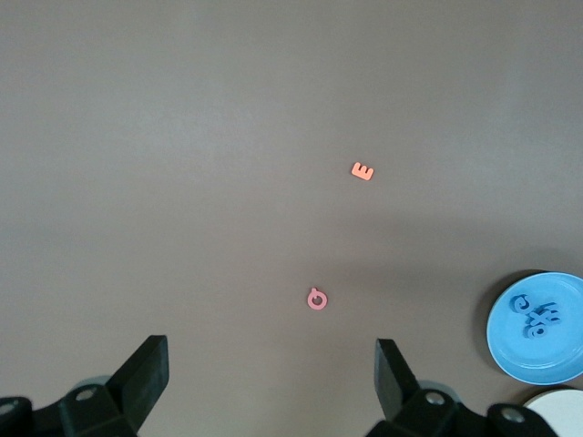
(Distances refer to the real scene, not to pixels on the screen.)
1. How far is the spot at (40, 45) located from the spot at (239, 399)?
70 centimetres
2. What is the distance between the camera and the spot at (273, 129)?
58 centimetres
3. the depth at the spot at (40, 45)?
57 centimetres
